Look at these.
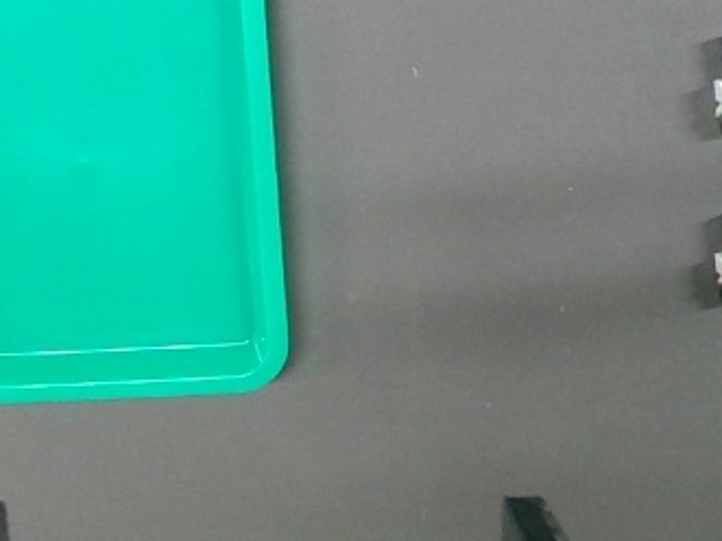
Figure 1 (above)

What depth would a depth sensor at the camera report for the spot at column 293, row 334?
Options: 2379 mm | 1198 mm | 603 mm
603 mm

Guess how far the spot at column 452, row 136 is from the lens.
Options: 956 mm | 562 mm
562 mm

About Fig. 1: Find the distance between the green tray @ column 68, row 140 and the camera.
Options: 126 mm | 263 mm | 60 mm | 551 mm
551 mm

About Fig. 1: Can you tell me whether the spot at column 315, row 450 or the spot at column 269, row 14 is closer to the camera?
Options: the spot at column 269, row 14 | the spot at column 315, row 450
the spot at column 269, row 14

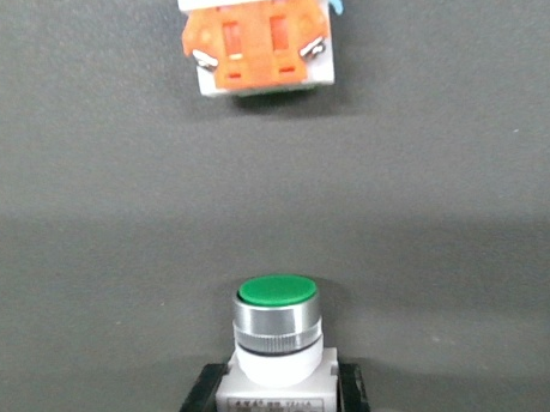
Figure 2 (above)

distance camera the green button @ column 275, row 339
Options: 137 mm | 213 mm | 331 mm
137 mm

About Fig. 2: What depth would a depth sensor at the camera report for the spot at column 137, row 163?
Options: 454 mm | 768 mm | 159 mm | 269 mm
159 mm

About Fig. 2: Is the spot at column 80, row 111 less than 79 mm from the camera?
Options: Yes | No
No

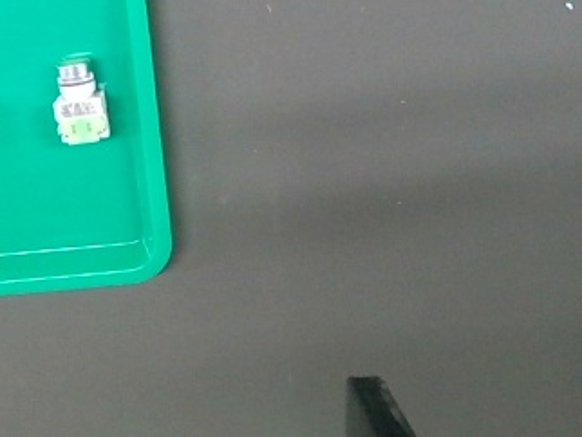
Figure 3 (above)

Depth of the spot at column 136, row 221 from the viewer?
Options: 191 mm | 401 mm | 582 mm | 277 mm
582 mm

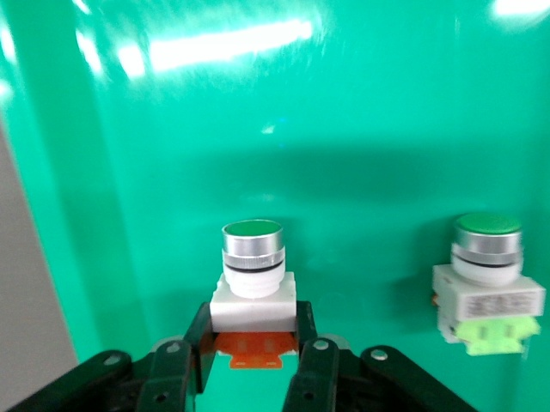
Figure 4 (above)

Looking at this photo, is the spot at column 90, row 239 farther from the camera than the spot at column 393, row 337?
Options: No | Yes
No

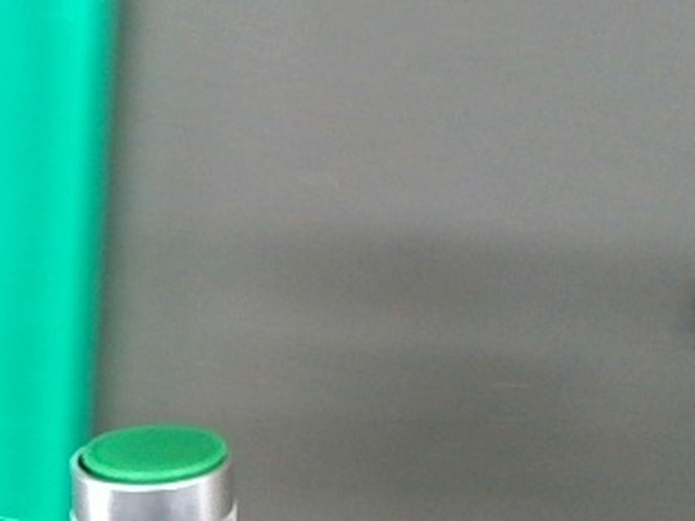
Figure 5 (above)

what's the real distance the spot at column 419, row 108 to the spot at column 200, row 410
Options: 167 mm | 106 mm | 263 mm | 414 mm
167 mm

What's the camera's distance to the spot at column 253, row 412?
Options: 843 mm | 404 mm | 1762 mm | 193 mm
404 mm

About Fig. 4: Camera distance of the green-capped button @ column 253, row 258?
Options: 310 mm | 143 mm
143 mm

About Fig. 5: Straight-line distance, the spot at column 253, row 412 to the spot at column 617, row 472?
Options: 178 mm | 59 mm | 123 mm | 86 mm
178 mm

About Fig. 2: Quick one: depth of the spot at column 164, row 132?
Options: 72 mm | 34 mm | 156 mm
156 mm

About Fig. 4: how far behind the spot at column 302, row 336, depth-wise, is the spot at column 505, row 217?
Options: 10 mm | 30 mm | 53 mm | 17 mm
30 mm

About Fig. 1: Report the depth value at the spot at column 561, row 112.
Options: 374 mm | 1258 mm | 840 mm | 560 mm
560 mm

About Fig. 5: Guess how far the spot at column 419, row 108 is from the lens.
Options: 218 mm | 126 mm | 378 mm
378 mm

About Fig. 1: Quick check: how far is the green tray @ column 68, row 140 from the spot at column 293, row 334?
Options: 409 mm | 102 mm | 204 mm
204 mm

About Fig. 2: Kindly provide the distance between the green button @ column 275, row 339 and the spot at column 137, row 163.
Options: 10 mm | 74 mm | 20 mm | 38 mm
74 mm

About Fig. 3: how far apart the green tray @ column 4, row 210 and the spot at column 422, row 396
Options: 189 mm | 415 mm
415 mm

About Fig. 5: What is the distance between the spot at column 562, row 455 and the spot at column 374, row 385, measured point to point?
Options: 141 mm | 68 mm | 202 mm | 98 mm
98 mm

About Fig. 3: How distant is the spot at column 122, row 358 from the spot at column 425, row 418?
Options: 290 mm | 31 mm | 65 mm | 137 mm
290 mm

